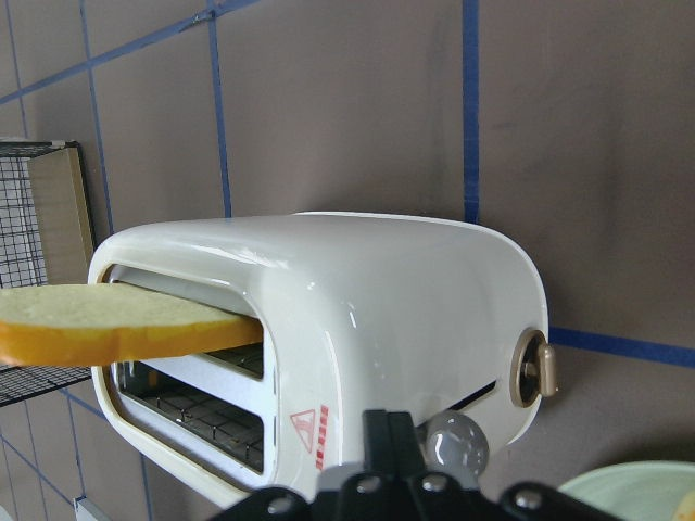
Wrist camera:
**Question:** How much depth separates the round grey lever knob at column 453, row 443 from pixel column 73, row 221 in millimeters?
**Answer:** 482

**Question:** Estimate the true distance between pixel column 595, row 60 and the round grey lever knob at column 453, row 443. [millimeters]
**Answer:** 202

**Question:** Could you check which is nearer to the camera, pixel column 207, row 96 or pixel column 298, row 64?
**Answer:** pixel column 298, row 64

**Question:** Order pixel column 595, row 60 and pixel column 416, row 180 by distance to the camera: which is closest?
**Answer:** pixel column 595, row 60

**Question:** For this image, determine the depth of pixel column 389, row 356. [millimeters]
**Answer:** 174

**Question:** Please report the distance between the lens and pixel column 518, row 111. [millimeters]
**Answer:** 281

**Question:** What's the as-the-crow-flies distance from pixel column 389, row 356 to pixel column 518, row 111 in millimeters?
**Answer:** 177

